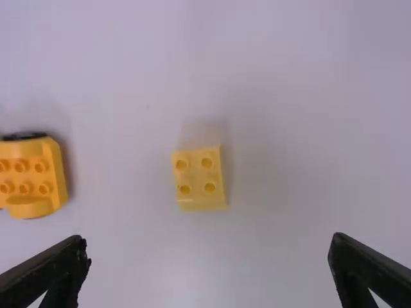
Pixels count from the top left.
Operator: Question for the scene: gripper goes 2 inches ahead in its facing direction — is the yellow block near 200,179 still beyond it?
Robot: Yes
